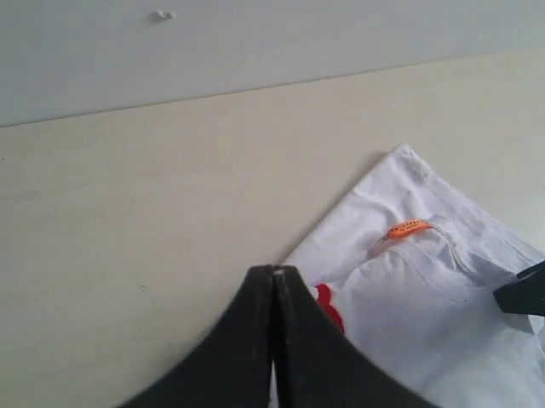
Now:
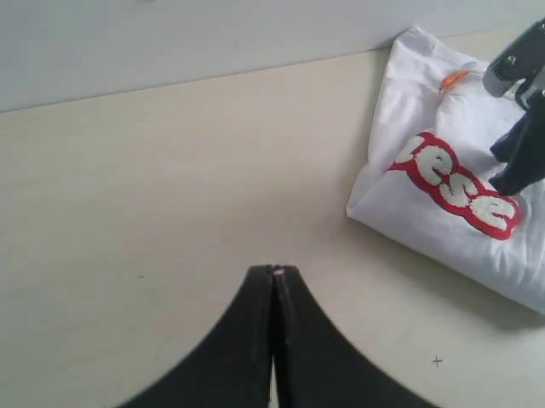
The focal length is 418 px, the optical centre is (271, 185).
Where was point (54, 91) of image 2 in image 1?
[63, 106]
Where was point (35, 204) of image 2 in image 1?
[41, 214]
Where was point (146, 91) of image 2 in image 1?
[150, 107]
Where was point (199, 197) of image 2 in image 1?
[200, 210]
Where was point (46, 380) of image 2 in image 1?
[48, 385]
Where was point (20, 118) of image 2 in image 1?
[29, 131]
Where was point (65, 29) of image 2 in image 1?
[75, 48]
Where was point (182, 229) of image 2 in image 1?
[183, 240]
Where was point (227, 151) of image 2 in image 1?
[228, 166]
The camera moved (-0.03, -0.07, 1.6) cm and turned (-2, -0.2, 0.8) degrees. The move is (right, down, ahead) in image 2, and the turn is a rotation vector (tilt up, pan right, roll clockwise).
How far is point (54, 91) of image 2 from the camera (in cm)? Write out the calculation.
Match in image 1: (63, 106)
Lens distortion: small
With the camera's turn undone = (63, 106) rotated by (2, 0.2, -0.8) degrees = (62, 94)
Parallax in x = 62 - 54 = 8 px, too small to triangulate
Depth by eye ≈ 46.4 cm
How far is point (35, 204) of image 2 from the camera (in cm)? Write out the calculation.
Match in image 1: (41, 214)
Lens distortion: small
With the camera's turn undone = (41, 214) rotated by (2, 0.2, -0.8) degrees = (44, 203)
Parallax in x = 44 - 35 = 9 px, too small to triangulate
Depth by eye ≈ 41.4 cm
